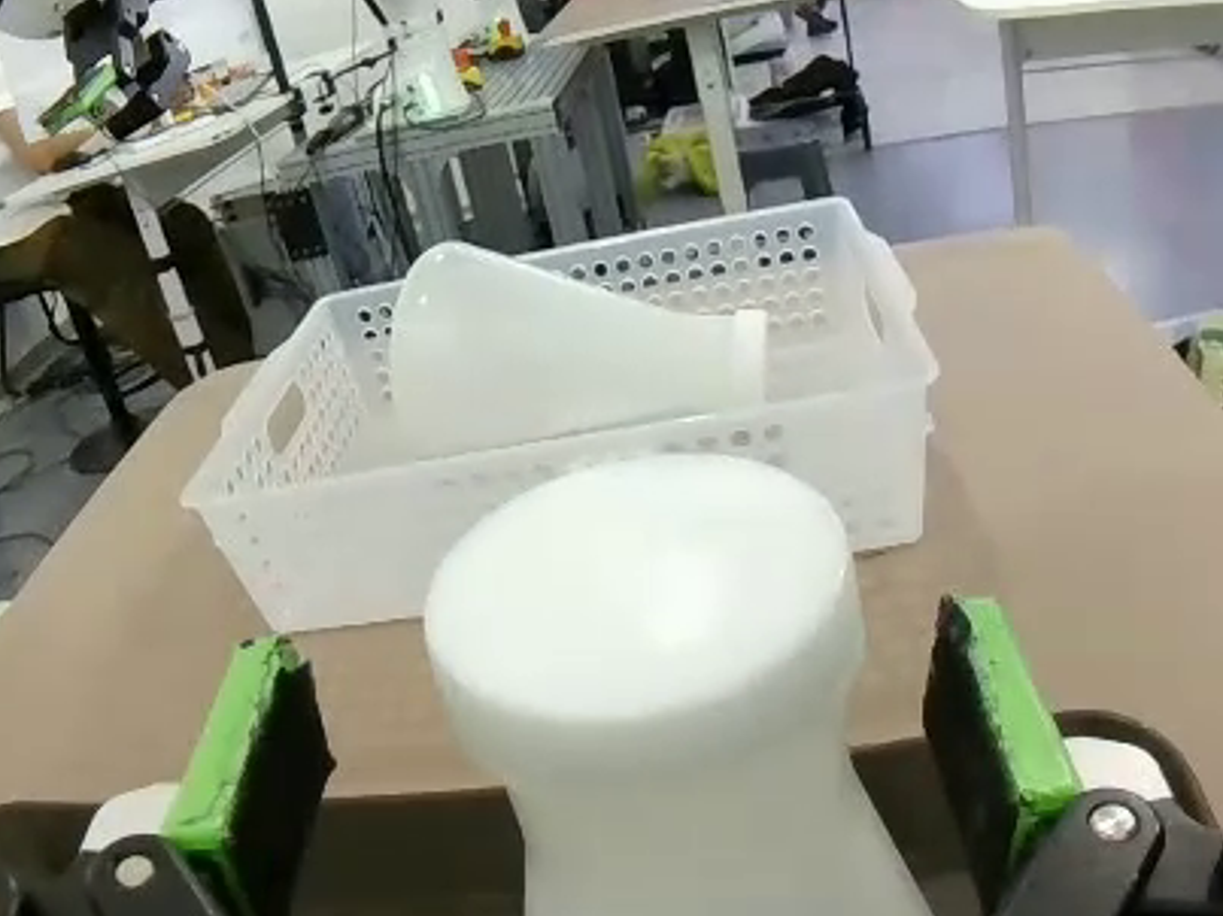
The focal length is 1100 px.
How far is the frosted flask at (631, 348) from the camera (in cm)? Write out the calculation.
True size ~ 16.7 cm
Edge pixels: (392, 348), (766, 348)
Apparent size = 766 - 392 = 374 px
Depth = focal length * true size / apparent size = 1100 * 16.7 / 374 = 49.1 cm
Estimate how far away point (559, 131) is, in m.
2.126
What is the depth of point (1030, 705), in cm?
11.0
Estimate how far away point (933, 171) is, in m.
3.485
